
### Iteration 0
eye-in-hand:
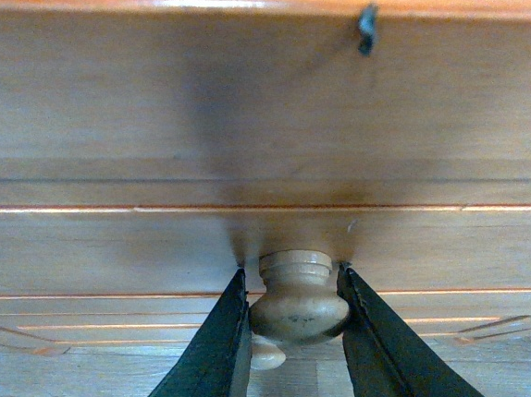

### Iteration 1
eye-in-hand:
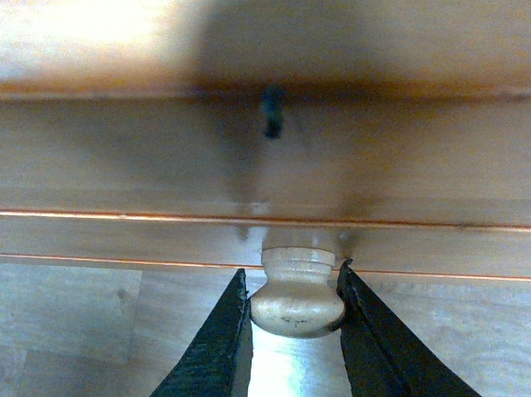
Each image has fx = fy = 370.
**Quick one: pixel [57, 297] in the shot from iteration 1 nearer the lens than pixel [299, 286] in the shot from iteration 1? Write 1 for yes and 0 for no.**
0

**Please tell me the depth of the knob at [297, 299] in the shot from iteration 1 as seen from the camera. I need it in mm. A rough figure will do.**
81 mm

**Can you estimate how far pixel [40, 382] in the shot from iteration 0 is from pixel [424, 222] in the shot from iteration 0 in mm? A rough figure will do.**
465 mm

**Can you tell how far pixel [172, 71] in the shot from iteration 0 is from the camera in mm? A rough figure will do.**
39 mm

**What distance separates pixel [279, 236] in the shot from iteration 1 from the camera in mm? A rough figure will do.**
89 mm

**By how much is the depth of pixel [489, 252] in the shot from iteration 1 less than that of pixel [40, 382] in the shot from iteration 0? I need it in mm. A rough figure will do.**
299 mm

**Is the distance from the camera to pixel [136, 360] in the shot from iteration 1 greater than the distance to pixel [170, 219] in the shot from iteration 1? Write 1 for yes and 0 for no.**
1

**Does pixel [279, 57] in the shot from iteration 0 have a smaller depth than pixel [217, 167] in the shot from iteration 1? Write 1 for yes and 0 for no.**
1

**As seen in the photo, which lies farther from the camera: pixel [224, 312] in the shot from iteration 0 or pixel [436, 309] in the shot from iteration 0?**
pixel [436, 309] in the shot from iteration 0

